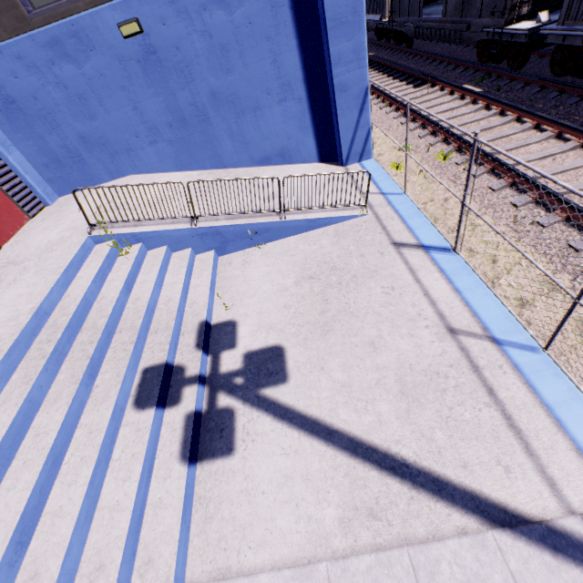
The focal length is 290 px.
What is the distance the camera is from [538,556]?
264 cm

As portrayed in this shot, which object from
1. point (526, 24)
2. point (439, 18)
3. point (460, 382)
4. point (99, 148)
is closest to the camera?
point (460, 382)

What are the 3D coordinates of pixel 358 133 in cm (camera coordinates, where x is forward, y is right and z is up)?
(867, 199, 470)

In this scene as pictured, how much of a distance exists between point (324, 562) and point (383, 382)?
2140 mm

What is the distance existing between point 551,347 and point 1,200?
12393mm

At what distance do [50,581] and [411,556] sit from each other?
3.57 m

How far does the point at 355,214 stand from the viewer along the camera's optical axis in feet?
23.4

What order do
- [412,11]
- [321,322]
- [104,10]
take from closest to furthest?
[321,322], [104,10], [412,11]

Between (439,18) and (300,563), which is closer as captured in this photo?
(300,563)

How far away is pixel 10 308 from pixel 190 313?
122 inches

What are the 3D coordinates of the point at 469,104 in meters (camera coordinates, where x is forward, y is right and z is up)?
(10.12, 6.18, 6.50)

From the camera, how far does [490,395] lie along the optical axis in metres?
3.73

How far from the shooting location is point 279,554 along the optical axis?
317 centimetres

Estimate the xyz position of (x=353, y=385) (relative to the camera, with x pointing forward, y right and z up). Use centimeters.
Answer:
(426, 91, -138)

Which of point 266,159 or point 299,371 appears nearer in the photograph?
point 299,371

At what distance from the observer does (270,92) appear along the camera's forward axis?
320 inches

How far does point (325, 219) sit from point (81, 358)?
5618mm

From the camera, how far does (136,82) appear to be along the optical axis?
764 centimetres

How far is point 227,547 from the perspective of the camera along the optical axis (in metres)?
3.32

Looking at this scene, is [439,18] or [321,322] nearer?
[321,322]

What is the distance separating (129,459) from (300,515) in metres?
2.30

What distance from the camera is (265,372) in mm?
4789

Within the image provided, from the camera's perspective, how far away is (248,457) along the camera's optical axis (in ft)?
12.9
